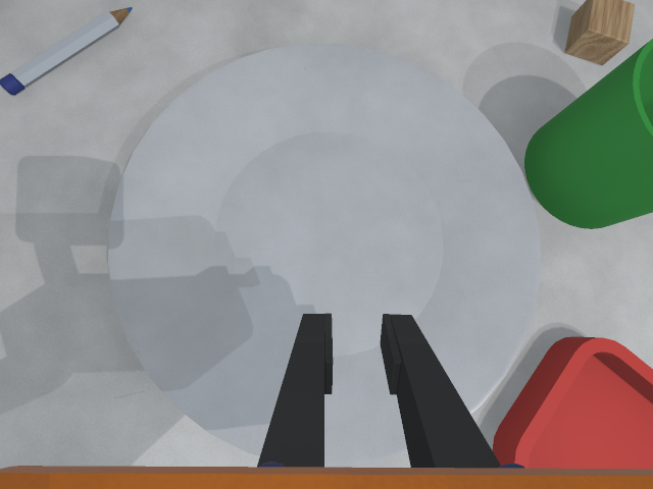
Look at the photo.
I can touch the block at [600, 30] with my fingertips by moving 16.9 cm to the right, 9.3 cm up and 18.7 cm forward.
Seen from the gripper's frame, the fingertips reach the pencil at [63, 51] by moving 16.6 cm to the left, 8.0 cm up and 16.1 cm forward.
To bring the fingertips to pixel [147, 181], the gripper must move 10.5 cm to the left, 1.5 cm up and 10.6 cm forward.
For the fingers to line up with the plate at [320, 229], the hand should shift 1.2 cm to the left.
